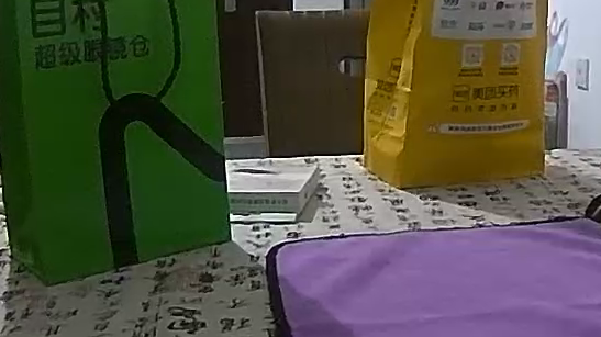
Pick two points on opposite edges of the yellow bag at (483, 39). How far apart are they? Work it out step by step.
Real size ≈ 19.4 cm
Opposite edges: (368, 36), (546, 42)
Size in pixels = √((546 − 368)² + (42 − 36)²) = 178 px
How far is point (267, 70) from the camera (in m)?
1.540
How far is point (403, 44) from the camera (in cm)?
86.5
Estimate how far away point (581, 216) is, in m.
0.766
